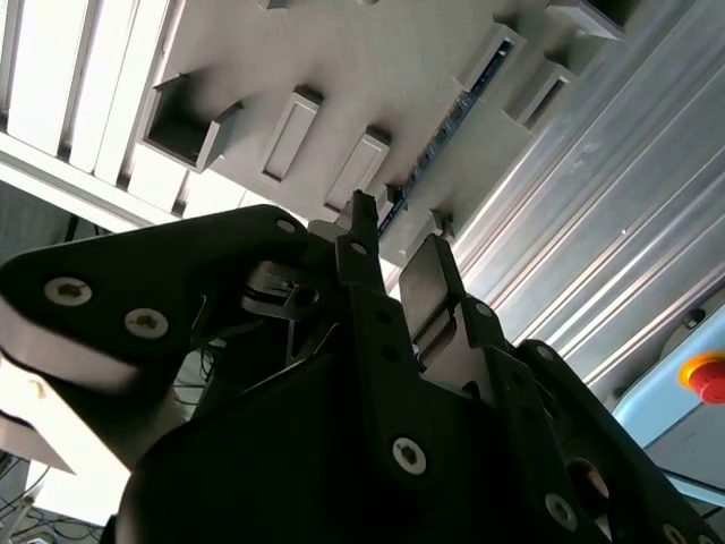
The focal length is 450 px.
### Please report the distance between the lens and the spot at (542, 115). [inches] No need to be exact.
10 in.

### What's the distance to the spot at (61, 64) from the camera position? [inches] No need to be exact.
10 in.

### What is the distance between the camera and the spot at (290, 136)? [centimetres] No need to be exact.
27 cm.

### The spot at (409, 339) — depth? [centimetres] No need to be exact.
9 cm.

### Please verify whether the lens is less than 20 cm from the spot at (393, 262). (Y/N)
N.

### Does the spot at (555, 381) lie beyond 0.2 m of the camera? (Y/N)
N.

